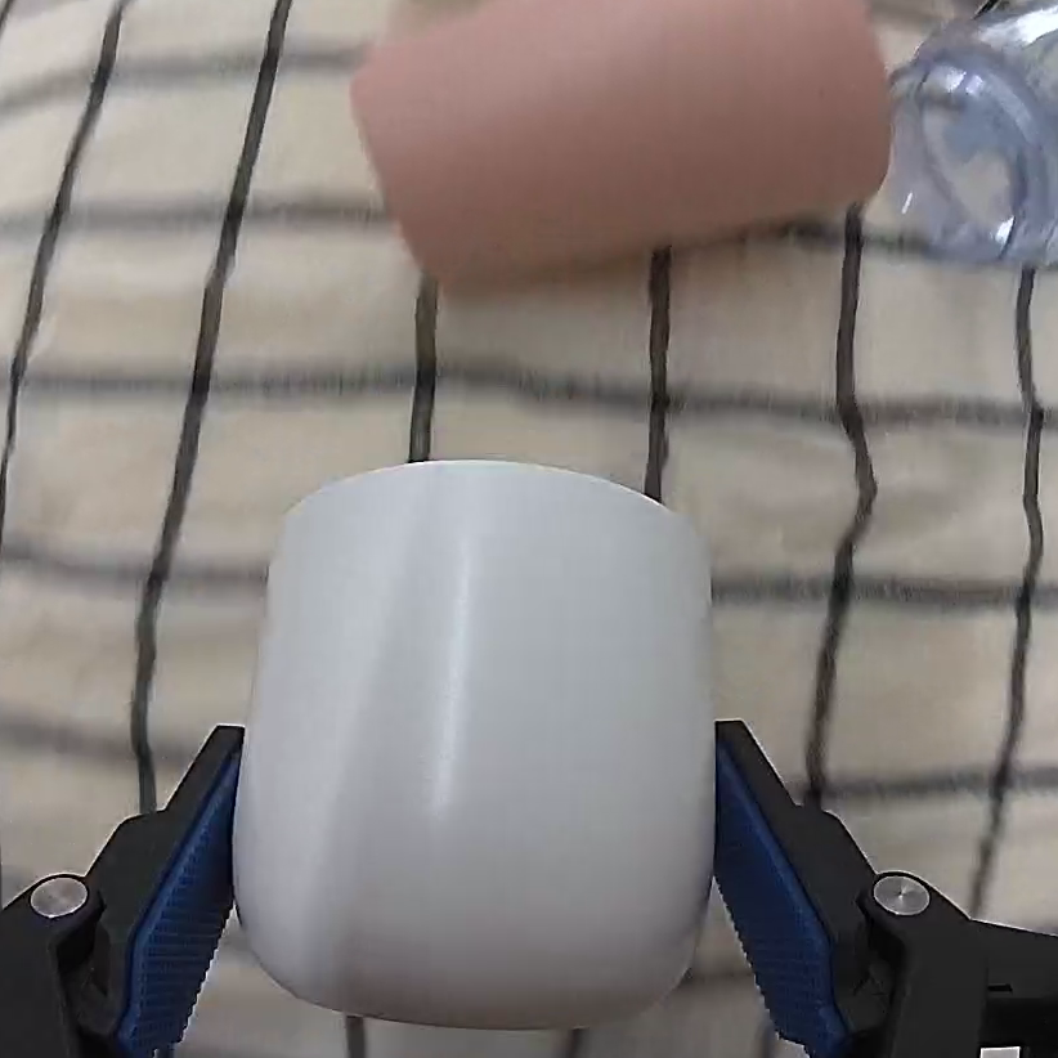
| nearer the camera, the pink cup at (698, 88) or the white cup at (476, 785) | the white cup |
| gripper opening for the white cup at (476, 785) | 6 cm |
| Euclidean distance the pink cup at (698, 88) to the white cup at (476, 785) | 13 cm |
